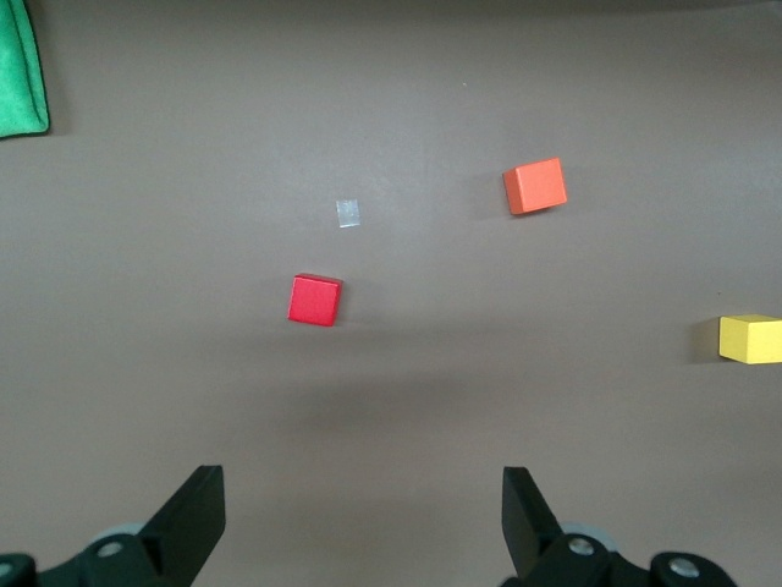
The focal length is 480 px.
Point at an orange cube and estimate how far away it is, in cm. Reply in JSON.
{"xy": [535, 186], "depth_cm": 50.7}
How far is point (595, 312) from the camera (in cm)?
57.6
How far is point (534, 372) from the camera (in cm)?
58.0
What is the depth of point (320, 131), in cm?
53.5
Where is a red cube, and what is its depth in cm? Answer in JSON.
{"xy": [315, 300], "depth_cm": 50.8}
